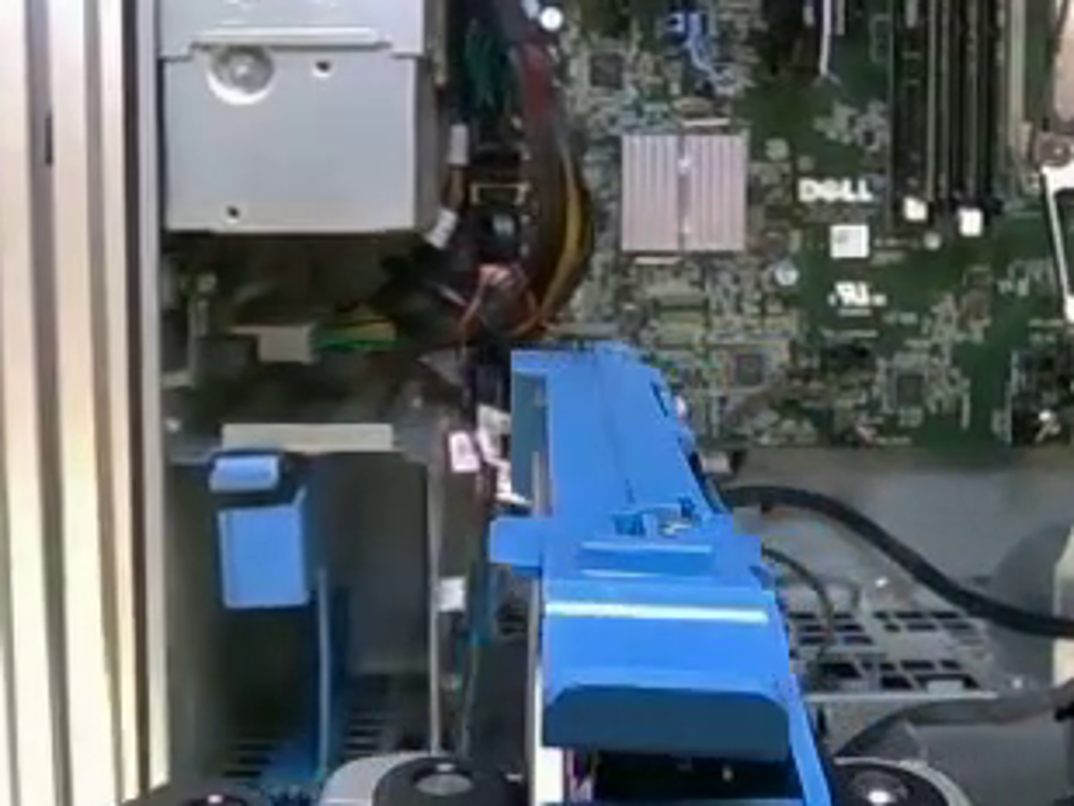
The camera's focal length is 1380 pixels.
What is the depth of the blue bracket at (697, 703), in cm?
11.0
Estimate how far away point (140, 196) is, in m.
0.346
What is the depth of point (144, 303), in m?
0.347
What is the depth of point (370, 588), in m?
0.415
